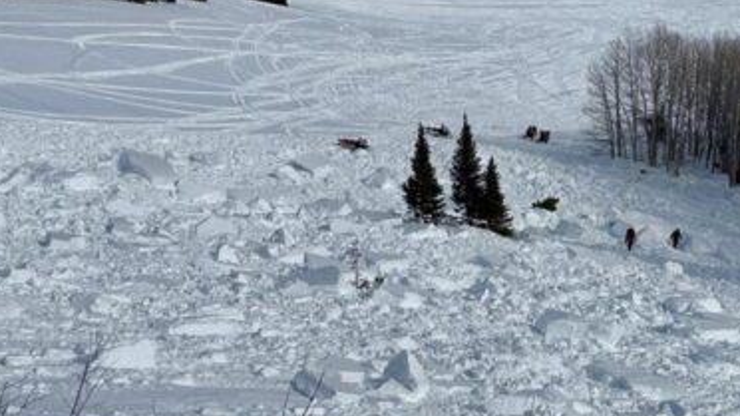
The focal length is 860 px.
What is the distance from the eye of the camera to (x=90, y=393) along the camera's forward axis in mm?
11271

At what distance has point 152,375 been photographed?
12698 millimetres

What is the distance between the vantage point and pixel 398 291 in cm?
1871

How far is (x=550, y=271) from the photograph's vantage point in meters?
22.5

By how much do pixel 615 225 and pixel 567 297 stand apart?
16.3m

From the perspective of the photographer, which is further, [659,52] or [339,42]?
[339,42]

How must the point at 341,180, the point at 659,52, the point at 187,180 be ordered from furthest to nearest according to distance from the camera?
the point at 659,52
the point at 341,180
the point at 187,180

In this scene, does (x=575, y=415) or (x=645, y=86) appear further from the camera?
(x=645, y=86)

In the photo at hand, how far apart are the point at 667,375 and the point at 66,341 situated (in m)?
10.1

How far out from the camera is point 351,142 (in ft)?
138

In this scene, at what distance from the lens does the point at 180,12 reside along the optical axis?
79.4 m

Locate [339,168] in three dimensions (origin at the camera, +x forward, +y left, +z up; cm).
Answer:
(3496, 114, 164)

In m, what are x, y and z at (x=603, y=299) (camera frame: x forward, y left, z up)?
(20.58, -5.70, -2.24)

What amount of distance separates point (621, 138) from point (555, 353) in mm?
40239

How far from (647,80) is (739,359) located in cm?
4068

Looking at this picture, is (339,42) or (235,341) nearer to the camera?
(235,341)

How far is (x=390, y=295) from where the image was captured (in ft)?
60.2

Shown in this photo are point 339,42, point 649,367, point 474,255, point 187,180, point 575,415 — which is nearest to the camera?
point 575,415

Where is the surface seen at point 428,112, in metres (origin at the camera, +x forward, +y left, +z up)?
(58.07, -4.05, 6.51)

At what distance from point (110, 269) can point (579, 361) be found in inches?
375

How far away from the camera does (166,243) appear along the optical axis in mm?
20765

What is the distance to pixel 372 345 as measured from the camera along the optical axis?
49.9 feet

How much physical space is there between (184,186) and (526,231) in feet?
40.6
